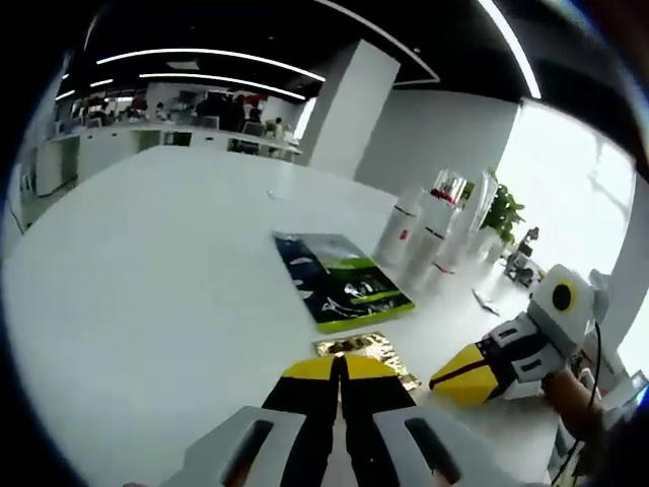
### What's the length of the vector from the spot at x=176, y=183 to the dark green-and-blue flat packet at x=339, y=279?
341 mm

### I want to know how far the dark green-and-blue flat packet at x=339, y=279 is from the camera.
227 mm

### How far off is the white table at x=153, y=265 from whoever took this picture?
140 mm

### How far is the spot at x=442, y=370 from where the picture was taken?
126 mm

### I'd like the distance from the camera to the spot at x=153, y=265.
140 mm

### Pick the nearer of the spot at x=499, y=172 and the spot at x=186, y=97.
the spot at x=499, y=172

